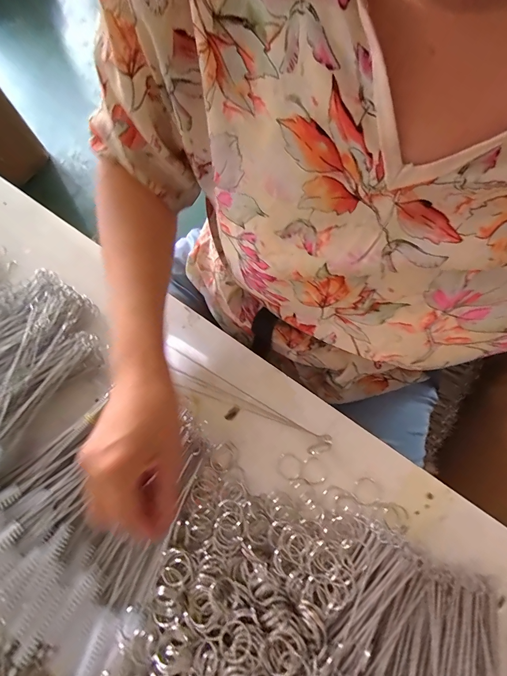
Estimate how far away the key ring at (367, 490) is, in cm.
32.0
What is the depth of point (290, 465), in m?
0.325
